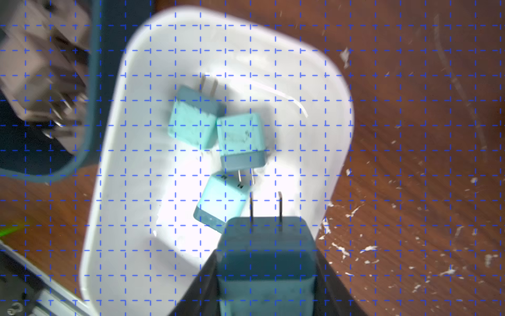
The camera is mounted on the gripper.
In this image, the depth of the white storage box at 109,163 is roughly 0.137 m.
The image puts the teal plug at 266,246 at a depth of 0.072 m.
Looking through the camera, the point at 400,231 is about 0.188 m away.
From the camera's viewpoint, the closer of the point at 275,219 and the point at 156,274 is the point at 275,219.
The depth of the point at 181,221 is 0.206 m.
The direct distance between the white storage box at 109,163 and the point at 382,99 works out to 0.250 m.
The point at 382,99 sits 0.176 m from the camera.
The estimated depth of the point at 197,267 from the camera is 0.208 m.
